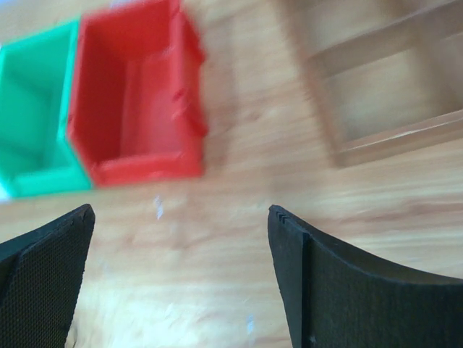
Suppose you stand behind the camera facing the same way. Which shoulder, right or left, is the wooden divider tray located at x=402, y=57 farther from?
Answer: Left
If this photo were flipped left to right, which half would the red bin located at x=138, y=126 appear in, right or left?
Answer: Right
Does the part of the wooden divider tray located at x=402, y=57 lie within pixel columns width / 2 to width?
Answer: Yes
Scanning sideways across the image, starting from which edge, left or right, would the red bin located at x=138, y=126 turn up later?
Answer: Right
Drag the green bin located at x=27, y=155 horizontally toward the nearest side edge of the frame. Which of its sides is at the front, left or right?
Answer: Left
